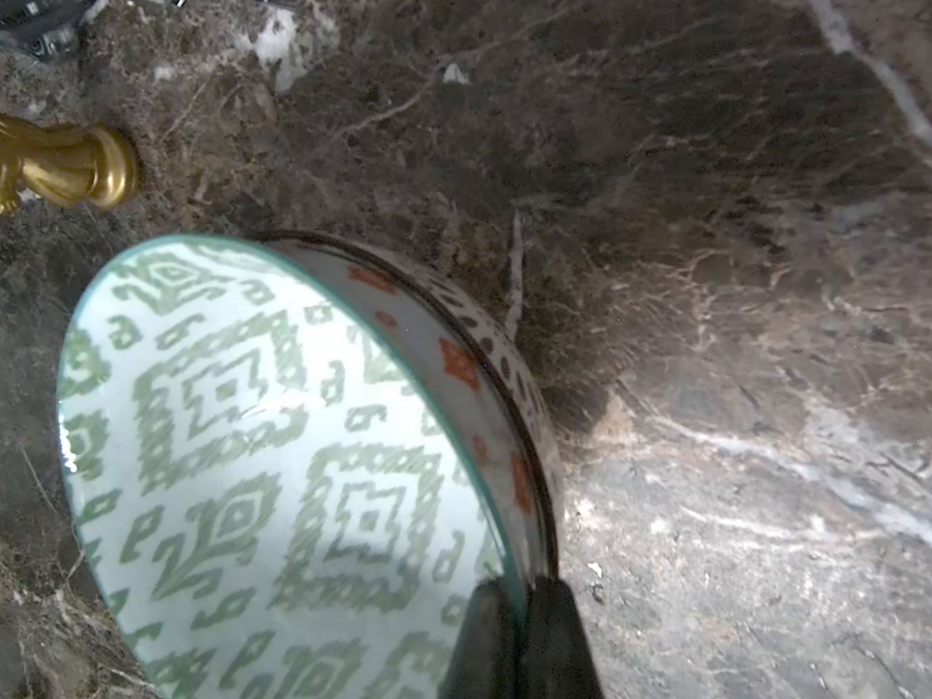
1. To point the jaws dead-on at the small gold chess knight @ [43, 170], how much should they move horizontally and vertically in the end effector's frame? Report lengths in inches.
To center the small gold chess knight @ [43, 170] on the tool axis, the gripper moves 6.3 inches left and 1.4 inches up.
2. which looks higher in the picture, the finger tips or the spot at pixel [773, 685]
The finger tips are higher in the picture.
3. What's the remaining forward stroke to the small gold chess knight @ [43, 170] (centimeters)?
The approach depth from the fingertips to the small gold chess knight @ [43, 170] is about 12.1 centimeters.
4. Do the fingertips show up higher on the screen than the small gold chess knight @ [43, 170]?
No.
